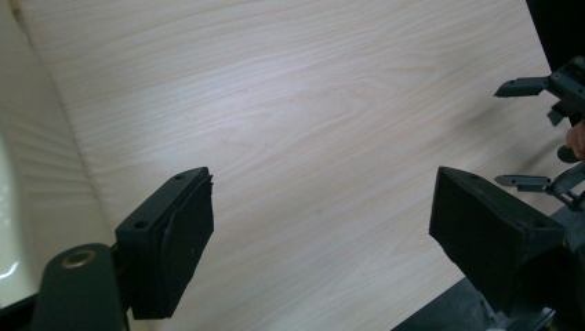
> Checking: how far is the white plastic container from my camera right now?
6.1 inches
